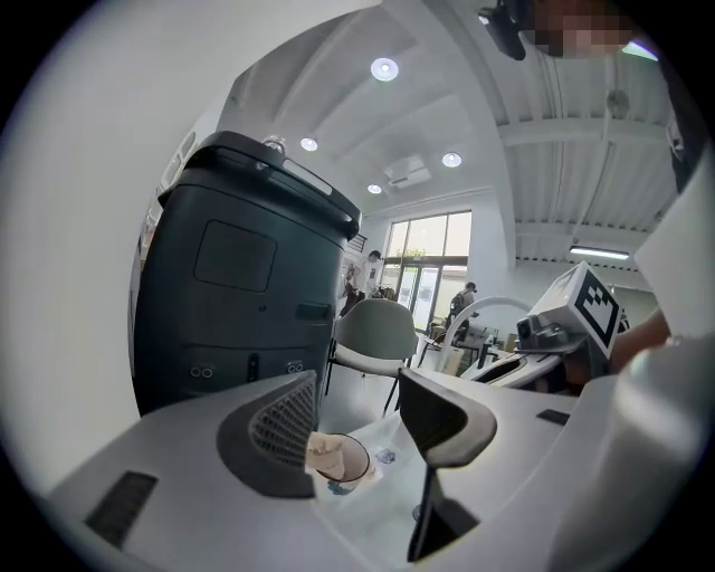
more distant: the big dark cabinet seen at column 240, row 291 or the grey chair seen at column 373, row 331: grey chair
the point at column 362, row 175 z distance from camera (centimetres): 543
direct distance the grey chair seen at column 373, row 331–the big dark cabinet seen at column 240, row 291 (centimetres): 56
